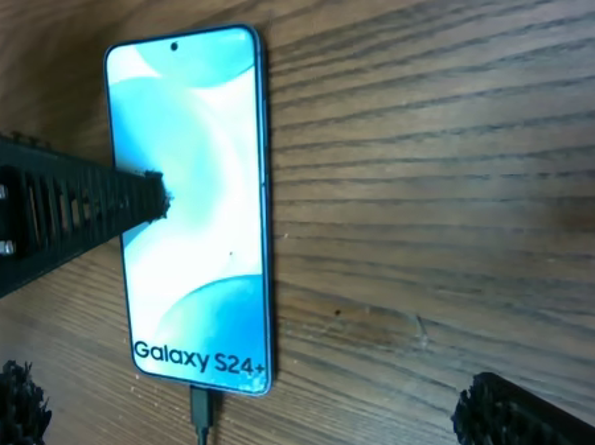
<question>How far must you still advance to be level with the phone @ (184, 77)? Measure in centimeters. Answer in JSON.</question>
<answer>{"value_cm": 12.2}</answer>
<question>How far laterally do the gripper fingers have to travel to be aligned with the phone @ (184, 77)? Measure in centimeters. Answer in JSON. Use signs: + is right.</question>
<answer>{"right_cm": -3.4}</answer>
